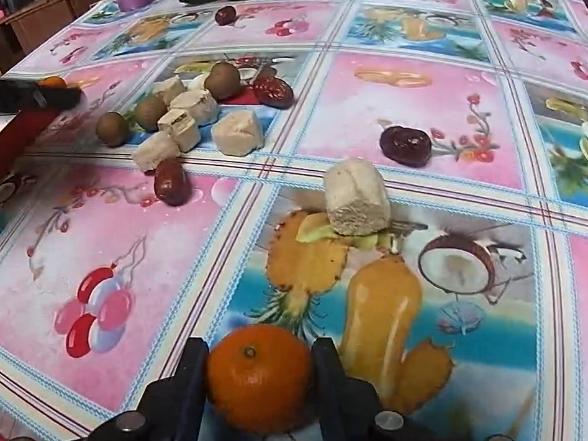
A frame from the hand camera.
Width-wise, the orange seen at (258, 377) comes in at 3 centimeters.
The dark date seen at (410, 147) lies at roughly 17 centimeters from the camera.
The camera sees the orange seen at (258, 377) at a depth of 9 centimeters.
